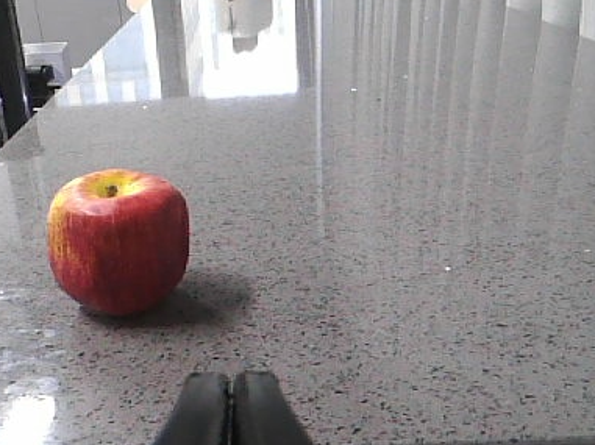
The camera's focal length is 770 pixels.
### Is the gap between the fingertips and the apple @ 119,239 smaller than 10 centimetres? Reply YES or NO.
NO.

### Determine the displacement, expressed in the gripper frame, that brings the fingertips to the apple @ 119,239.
5.1 centimetres left, 6.3 centimetres down and 23.0 centimetres forward.

